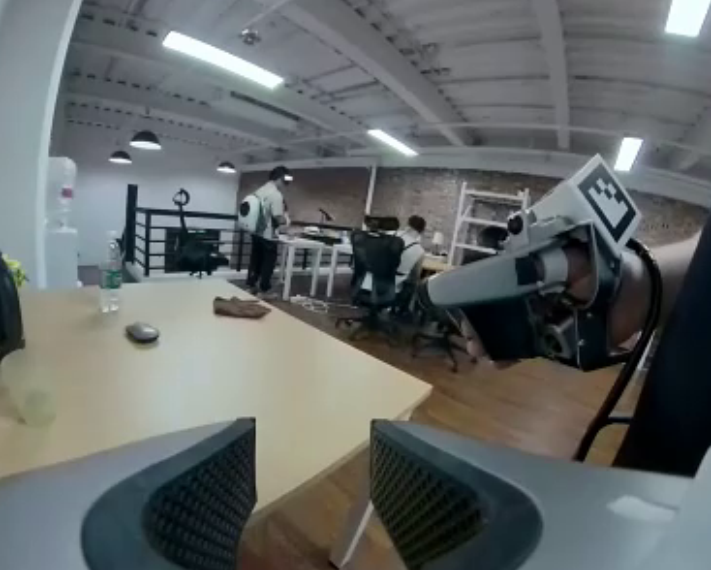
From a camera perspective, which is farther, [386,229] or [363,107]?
[363,107]

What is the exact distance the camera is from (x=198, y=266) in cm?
274.0

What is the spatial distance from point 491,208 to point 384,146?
2.15 m

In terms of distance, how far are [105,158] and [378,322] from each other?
5.43 meters

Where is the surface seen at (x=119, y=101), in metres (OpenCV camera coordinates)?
(-3.536, -2.909, 3.188)

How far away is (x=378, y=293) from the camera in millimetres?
2761

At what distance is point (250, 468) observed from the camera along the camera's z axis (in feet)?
0.28

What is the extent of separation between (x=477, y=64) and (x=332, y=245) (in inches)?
107.94

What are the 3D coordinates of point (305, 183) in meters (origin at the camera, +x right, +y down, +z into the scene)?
(-0.956, -2.014, 5.521)

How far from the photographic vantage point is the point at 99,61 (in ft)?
7.82

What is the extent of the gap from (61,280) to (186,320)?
1.50 meters

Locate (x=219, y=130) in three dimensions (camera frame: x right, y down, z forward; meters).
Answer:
(-2.439, -2.908, 4.693)

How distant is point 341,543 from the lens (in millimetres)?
760

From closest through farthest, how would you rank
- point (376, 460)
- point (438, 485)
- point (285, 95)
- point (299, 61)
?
point (438, 485)
point (376, 460)
point (299, 61)
point (285, 95)

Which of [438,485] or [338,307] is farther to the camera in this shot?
[338,307]

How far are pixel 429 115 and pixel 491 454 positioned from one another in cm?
416.5

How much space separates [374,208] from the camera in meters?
5.47

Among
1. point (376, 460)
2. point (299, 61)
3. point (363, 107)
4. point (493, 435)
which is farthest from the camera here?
point (363, 107)

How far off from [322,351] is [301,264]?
4.41 meters

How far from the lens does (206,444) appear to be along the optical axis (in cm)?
6.7

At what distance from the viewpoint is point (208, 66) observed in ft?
8.83

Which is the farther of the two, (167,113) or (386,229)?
(167,113)

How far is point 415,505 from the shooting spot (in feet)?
0.24
